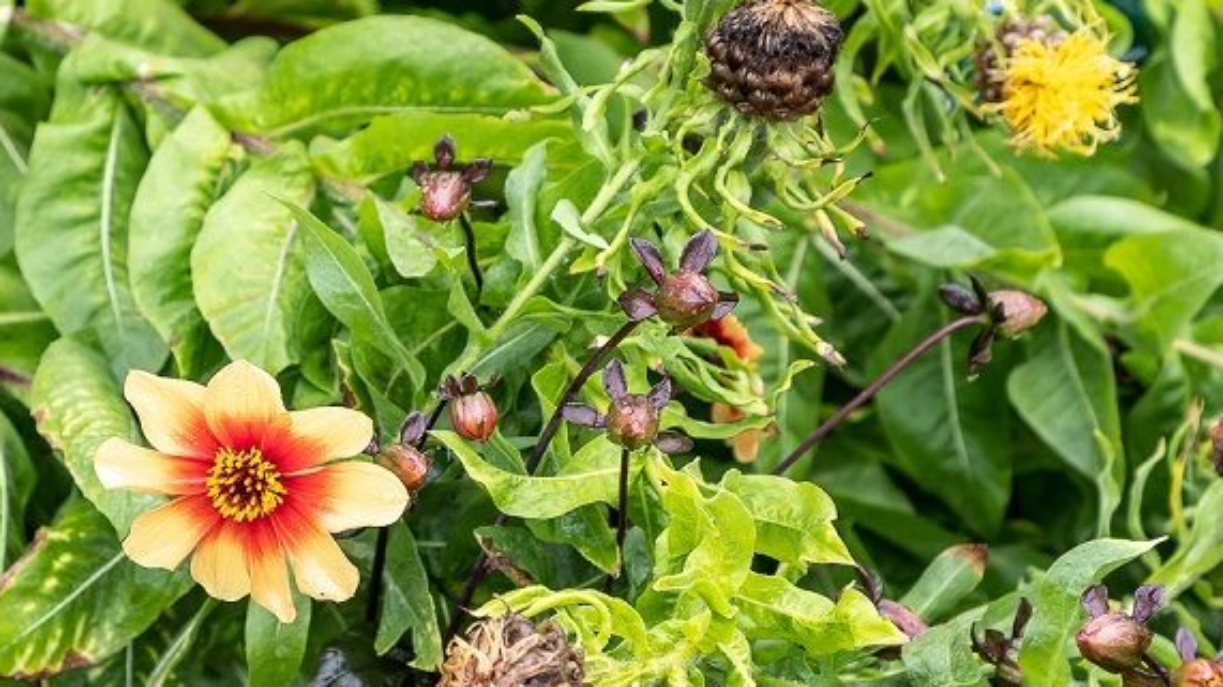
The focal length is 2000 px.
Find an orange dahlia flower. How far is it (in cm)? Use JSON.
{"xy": [249, 486], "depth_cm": 51.1}
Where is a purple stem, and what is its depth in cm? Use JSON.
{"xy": [872, 390], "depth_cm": 58.2}
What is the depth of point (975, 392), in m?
0.69
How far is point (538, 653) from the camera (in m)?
0.47
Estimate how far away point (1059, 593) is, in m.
0.51
